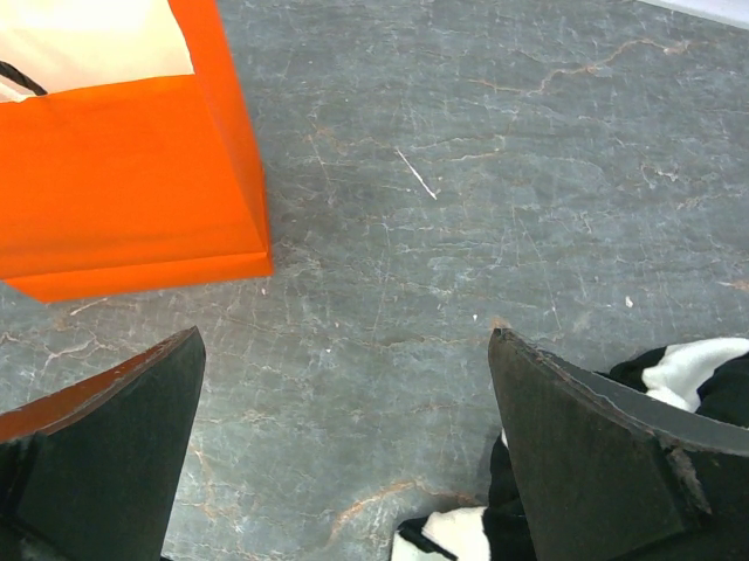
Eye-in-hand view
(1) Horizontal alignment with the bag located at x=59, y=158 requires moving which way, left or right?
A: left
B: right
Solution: A: left
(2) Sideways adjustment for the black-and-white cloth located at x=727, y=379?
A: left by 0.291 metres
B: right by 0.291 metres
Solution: B: right by 0.291 metres
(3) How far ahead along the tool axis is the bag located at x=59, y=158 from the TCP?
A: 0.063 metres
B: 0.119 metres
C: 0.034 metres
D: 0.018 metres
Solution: B: 0.119 metres
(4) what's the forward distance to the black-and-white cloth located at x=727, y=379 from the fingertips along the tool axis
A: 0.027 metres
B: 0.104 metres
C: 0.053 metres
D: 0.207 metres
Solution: B: 0.104 metres
